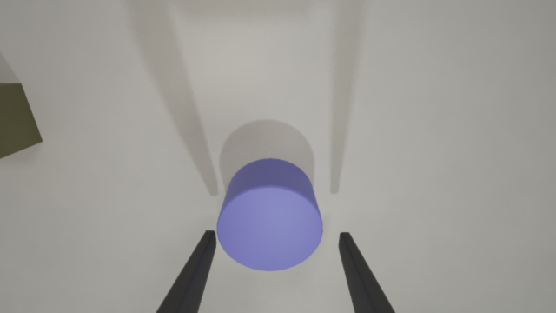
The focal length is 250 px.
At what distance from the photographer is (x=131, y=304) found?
0.633 ft

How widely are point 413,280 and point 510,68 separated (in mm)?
151

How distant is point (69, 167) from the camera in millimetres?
147

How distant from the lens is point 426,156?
14.9cm

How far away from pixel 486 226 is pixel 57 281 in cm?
30.2

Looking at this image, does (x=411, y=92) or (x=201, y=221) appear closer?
(x=411, y=92)

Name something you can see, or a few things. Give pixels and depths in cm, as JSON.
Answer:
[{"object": "cylinder", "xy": [269, 216], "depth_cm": 12.4}]

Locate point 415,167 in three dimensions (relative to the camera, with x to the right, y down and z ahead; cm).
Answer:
(8.3, 0.7, 15.2)

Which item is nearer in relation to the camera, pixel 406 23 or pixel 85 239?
pixel 406 23

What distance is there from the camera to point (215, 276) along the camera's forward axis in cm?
18.3

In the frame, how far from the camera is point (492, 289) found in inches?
7.66

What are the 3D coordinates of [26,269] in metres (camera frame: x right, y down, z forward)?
(-0.176, 0.079, 0.177)

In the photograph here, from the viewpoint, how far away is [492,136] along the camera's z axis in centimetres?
14.5

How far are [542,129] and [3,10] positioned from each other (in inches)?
11.12

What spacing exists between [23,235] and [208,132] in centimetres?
14.5

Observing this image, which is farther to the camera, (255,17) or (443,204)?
(443,204)

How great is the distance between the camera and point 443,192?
0.159m

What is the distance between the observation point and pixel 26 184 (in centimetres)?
15.1
